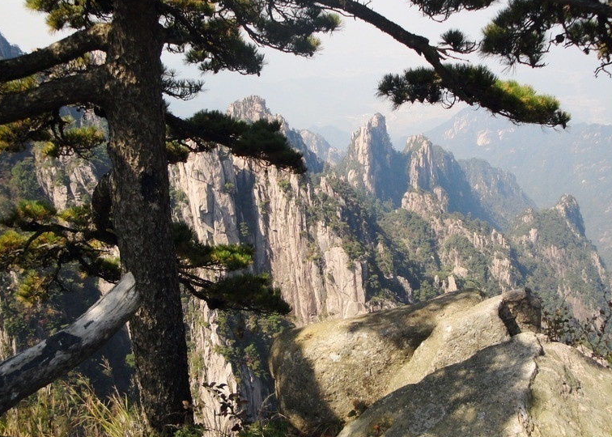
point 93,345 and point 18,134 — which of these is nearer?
point 93,345

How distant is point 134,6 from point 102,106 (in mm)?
896

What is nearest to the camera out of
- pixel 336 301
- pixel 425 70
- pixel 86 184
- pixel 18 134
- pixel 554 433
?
pixel 554 433

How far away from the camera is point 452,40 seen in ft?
14.4

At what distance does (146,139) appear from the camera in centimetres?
407

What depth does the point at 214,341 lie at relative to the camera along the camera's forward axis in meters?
56.3

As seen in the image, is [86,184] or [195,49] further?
[86,184]

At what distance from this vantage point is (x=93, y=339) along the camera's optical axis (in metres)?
3.50

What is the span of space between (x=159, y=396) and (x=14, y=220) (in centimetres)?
289

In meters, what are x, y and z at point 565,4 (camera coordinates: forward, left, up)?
(3.49, -2.04, 1.68)

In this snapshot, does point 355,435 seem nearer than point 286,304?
Yes

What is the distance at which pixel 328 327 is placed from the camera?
221 inches

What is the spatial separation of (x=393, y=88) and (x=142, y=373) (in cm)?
368

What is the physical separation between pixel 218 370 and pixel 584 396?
55862 millimetres

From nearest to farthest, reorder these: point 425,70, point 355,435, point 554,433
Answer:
point 554,433
point 355,435
point 425,70

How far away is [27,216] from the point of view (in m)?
5.72

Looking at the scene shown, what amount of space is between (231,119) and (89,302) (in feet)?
200

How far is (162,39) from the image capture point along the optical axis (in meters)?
4.22

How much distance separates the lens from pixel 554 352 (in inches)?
132

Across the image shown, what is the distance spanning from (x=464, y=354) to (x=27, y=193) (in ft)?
235

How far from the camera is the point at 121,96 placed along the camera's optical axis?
3986 millimetres

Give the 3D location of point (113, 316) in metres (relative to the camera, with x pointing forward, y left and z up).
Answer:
(3.75, 1.47, -0.75)

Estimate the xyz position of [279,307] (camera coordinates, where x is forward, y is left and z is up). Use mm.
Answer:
(5931, 317, -1106)
